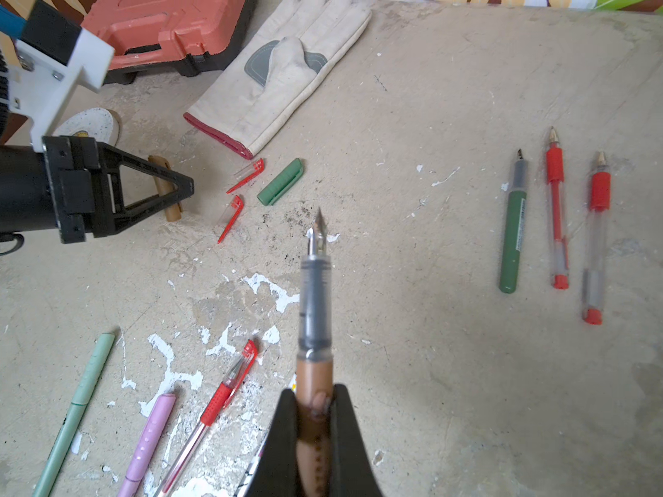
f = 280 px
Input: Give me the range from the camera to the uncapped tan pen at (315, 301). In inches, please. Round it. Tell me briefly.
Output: It's 3 inches away.
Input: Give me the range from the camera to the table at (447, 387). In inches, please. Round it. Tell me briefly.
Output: It's 8 inches away.
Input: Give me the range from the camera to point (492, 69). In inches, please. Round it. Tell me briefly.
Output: It's 12 inches away.
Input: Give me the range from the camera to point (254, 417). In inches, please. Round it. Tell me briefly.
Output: It's 8 inches away.
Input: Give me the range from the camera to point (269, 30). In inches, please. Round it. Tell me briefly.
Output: It's 15 inches away.
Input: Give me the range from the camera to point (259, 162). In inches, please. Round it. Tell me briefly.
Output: It's 12 inches away.
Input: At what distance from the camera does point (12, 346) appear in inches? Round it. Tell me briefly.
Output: Depth: 10 inches.
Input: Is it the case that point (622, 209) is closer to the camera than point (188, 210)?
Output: Yes.
